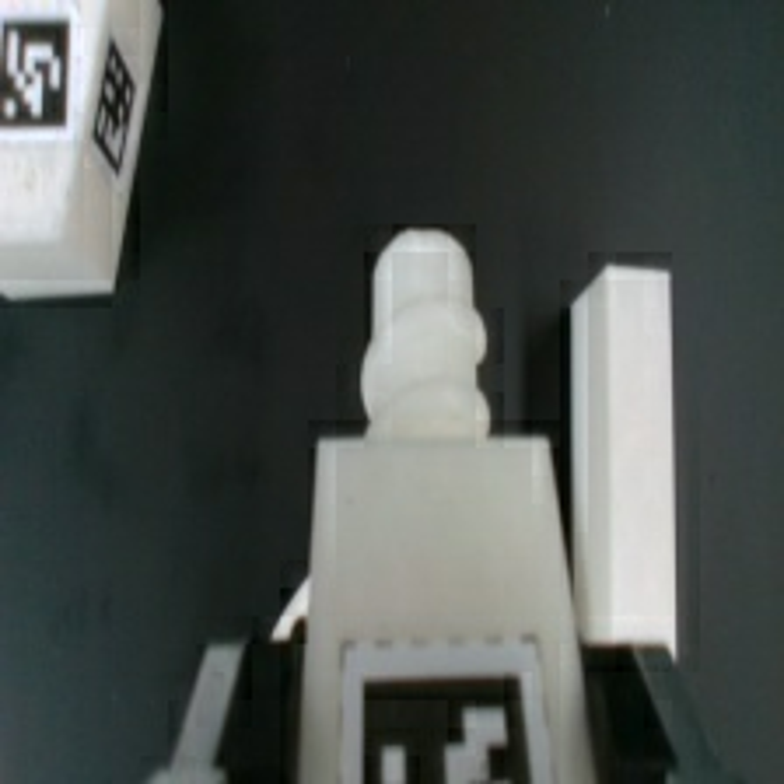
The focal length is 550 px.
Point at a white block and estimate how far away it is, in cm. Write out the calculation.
Pixel: (621, 341)
Endpoints: (577, 461), (675, 459)
Span in pixels = √((675 - 577)² + (461 - 459)²) = 98 px
True span ≈ 3.0 cm
Distance = focal length · true span / span in pixels = 550 · 3.0 / 98 = 16.8 cm
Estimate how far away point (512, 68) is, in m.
0.214
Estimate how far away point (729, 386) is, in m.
0.206
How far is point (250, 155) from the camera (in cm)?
20.3
